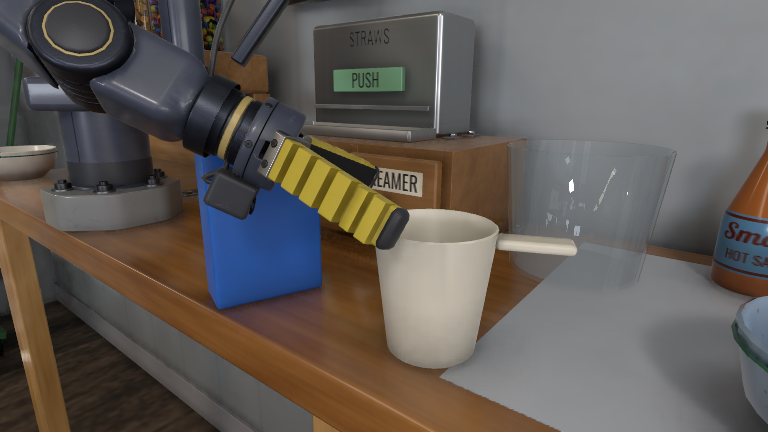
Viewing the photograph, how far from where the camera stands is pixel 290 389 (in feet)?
0.97

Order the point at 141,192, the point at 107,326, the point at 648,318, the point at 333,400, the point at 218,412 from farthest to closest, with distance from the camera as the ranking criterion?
the point at 107,326 > the point at 218,412 > the point at 141,192 > the point at 648,318 > the point at 333,400

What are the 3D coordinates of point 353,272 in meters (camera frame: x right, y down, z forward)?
(-0.030, 0.055, 0.424)

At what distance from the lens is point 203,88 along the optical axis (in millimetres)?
227

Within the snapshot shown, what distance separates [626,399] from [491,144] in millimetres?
305

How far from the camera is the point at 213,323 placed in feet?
1.13

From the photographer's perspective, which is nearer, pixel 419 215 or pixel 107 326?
pixel 419 215

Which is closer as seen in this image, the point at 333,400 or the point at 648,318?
the point at 333,400

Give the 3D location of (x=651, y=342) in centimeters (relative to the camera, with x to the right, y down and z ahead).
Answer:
(18.6, 8.8, 30.4)

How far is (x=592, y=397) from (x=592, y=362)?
0.04 meters

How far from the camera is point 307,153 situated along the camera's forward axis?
0.721 ft

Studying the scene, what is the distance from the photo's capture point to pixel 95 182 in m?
0.56

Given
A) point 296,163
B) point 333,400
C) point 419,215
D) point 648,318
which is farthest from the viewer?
point 648,318

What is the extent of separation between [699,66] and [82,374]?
198.2 cm

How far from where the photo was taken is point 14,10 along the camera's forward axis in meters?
0.20

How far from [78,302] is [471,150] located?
2162 millimetres

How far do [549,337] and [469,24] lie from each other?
0.41m

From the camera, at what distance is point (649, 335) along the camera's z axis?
313mm

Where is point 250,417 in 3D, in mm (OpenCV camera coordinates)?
(-375, 566, 1230)

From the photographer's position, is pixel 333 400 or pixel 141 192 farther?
pixel 141 192

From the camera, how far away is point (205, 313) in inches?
13.79

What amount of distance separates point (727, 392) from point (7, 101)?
255.4 cm

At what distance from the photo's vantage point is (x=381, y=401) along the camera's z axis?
0.25m
